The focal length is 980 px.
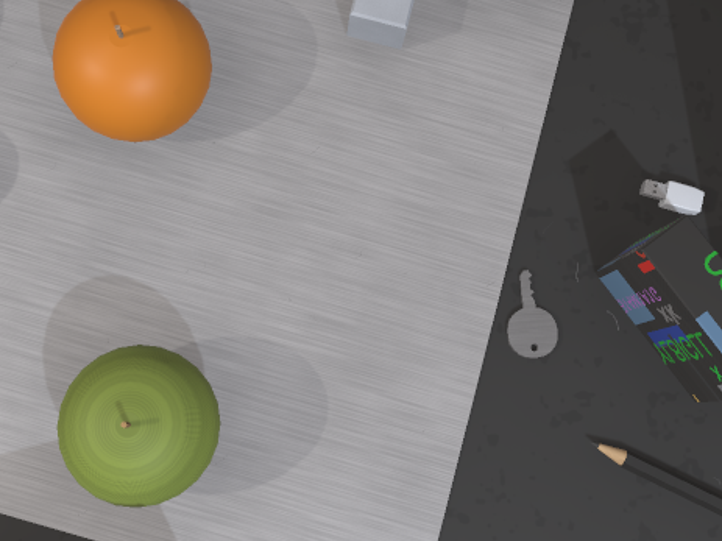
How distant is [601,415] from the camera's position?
1.693 ft

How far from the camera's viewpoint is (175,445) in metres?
0.435

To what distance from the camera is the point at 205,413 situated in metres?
0.449

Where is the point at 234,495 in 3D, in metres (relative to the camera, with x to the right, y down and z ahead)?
(-0.064, 0.113, 0.495)

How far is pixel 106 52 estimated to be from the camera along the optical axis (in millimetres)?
453

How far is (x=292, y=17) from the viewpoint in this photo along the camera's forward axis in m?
0.538

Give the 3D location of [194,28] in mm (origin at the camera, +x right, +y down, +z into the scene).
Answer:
(-82, -119, 475)

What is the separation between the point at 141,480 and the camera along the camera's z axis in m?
0.433

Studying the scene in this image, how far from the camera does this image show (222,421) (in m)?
0.501

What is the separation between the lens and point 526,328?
51.7cm

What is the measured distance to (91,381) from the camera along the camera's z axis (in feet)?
1.445
